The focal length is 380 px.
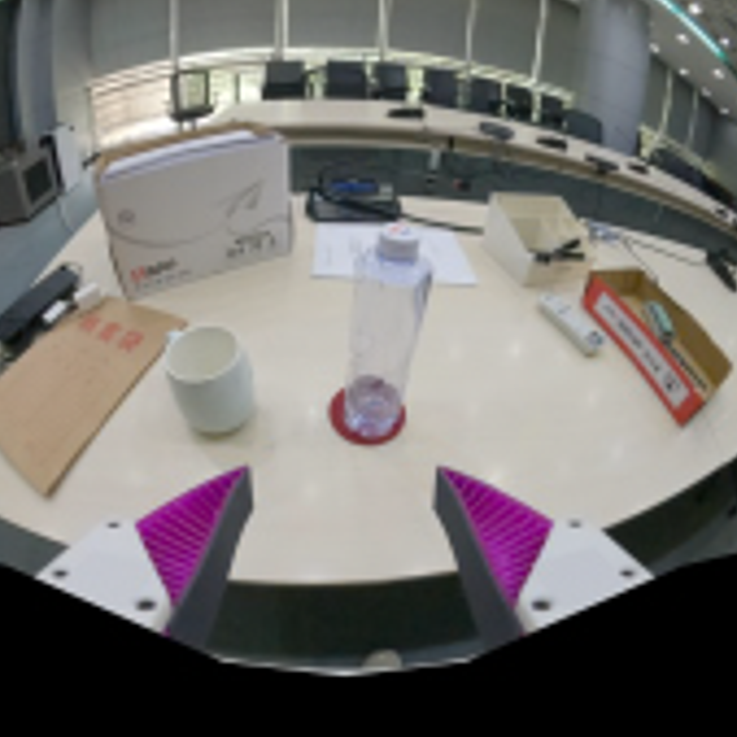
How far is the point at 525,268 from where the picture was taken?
0.647m

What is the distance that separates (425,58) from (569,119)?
8.333 ft

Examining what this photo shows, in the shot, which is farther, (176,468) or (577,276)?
(577,276)

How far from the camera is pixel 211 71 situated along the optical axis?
338.5cm

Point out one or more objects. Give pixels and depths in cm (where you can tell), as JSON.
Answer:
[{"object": "small red coaster", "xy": [342, 420]}, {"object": "table", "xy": [294, 455], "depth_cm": 40.5}]

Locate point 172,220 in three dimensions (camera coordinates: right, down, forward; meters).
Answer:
(-0.302, -0.223, 0.499)

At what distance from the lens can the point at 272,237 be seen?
627mm

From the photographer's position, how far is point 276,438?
418 mm

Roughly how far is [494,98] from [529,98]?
81.7cm

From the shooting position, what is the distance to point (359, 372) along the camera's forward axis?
34.7cm

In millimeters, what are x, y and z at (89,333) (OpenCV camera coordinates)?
(-440, -44, 483)

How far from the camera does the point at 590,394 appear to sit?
504 mm

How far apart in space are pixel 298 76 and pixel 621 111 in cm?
404.6

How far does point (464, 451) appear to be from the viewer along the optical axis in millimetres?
429

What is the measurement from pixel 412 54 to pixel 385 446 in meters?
5.635

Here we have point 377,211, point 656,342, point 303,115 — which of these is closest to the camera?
point 656,342

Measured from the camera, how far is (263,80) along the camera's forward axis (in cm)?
336.0

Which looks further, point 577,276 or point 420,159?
point 420,159
